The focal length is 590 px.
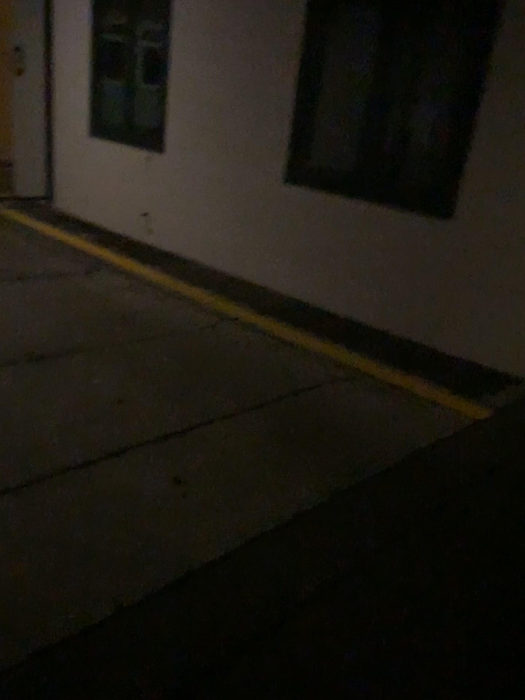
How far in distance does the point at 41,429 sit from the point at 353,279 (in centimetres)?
264

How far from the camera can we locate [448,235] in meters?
3.84

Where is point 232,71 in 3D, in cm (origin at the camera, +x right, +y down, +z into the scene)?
(-24, -225, 486)

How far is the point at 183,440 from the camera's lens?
2.61 metres

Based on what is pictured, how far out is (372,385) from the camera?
11.2ft

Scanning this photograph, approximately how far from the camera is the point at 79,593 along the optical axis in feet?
5.56

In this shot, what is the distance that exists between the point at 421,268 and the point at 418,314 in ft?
1.07

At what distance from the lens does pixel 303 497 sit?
2.28 meters

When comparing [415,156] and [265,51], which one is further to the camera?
[265,51]

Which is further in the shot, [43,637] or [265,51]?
[265,51]

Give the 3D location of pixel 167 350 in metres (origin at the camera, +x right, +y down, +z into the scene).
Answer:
(-0.60, 0.05, 3.68)

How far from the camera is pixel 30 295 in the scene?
4426mm

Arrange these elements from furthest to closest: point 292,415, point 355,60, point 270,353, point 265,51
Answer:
1. point 265,51
2. point 355,60
3. point 270,353
4. point 292,415

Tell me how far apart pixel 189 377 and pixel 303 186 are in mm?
2128

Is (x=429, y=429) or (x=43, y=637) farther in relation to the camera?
(x=429, y=429)

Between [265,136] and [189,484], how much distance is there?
334 centimetres

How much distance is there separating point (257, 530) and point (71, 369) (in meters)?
1.68

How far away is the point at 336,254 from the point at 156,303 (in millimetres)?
1454

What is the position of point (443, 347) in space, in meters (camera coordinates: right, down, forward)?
(1.24, 0.03, 4.02)

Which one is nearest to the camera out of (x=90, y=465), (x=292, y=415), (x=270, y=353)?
(x=90, y=465)

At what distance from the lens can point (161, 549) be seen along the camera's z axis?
6.23 feet

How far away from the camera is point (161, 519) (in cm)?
205

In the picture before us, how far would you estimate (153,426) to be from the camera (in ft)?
8.89
